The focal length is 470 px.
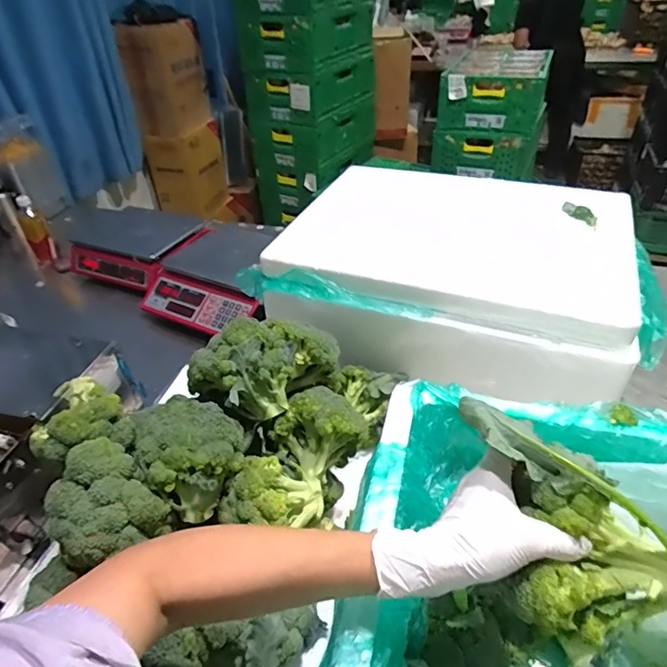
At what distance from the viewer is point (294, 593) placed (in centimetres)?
33.8

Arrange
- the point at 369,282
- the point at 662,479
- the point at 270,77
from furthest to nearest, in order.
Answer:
1. the point at 270,77
2. the point at 369,282
3. the point at 662,479

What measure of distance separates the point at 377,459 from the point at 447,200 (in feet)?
1.94

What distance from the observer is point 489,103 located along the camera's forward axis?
6.130 feet

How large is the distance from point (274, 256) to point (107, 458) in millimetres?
405

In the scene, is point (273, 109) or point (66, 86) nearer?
point (66, 86)

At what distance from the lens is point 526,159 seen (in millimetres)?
1956

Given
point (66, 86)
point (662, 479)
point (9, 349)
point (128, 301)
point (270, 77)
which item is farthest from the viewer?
point (270, 77)

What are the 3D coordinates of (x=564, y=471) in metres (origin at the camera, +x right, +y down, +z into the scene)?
(0.163, 0.098, 0.334)

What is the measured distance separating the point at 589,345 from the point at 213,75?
95.62 inches

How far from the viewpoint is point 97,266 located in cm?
128.8

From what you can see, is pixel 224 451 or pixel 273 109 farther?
pixel 273 109

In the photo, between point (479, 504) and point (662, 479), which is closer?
point (479, 504)

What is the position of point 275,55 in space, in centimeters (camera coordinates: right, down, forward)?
(-25.1, -119.8, 204.0)

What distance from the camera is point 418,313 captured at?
0.69 metres

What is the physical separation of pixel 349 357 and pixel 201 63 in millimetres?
2069

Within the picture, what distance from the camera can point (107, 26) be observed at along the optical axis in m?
1.90

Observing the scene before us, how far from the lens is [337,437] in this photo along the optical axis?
0.60m

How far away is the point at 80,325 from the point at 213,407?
0.85 meters

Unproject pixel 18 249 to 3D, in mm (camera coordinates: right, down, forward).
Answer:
(-1058, -281, 1586)

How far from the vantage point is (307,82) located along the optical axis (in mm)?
2061

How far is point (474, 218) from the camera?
883mm

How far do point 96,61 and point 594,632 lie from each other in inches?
92.78
